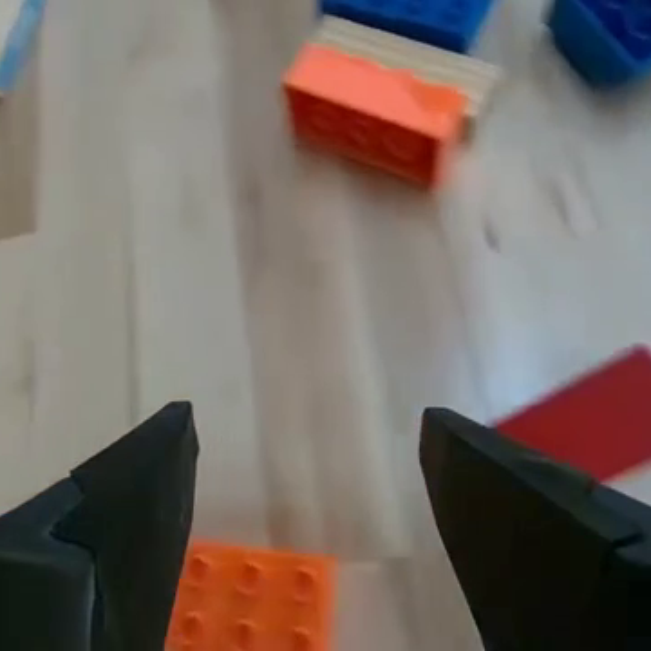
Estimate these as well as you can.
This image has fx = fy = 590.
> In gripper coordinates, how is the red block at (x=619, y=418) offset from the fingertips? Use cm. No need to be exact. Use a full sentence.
The hand-frame displacement from the fingertips to the red block at (x=619, y=418) is 9 centimeters right, 3 centimeters down and 5 centimeters forward.
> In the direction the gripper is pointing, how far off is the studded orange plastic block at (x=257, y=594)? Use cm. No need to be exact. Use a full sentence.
Moving straight along its axis, the tool tip reaches the level of the studded orange plastic block at (x=257, y=594) after 4 centimeters.
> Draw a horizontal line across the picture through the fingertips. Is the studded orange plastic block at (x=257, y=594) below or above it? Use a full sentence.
The studded orange plastic block at (x=257, y=594) appears below the fingertips in the picture.
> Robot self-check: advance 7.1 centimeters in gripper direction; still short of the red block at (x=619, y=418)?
nope
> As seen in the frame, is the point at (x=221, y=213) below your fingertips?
Nope.
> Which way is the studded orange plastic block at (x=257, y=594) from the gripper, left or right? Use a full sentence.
The side of the gripper that the studded orange plastic block at (x=257, y=594) is on is the left.
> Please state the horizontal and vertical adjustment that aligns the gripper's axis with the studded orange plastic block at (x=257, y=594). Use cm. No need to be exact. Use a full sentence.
Aligning the claw with the studded orange plastic block at (x=257, y=594) in the gripper's frame takes 1 centimeter left and 8 centimeters down.
